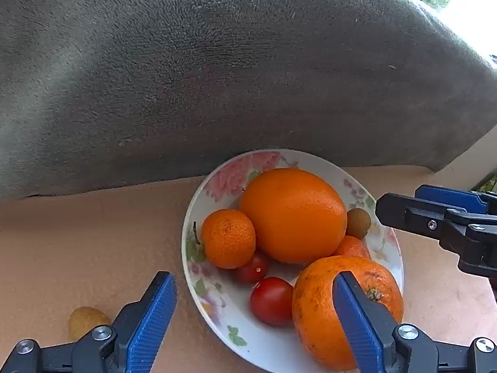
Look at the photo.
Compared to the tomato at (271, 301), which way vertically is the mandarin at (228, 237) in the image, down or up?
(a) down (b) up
b
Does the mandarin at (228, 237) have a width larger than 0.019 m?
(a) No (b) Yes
b
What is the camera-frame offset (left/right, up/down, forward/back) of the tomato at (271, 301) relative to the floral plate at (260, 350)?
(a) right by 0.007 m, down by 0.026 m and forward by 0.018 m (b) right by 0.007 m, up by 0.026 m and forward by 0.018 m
b
